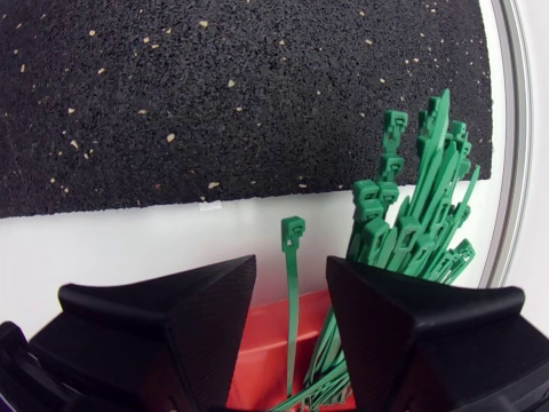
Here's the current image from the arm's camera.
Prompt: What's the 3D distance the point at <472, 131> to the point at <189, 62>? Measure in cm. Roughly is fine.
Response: roughly 27 centimeters

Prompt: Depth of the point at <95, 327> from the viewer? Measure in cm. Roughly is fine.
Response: roughly 4 centimeters

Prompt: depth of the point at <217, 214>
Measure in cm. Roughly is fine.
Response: roughly 17 centimeters

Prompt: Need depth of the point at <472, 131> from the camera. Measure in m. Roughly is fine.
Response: roughly 0.21 meters

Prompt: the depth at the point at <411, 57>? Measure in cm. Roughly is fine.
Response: roughly 16 centimeters

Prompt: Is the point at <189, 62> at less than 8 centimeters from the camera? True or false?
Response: false

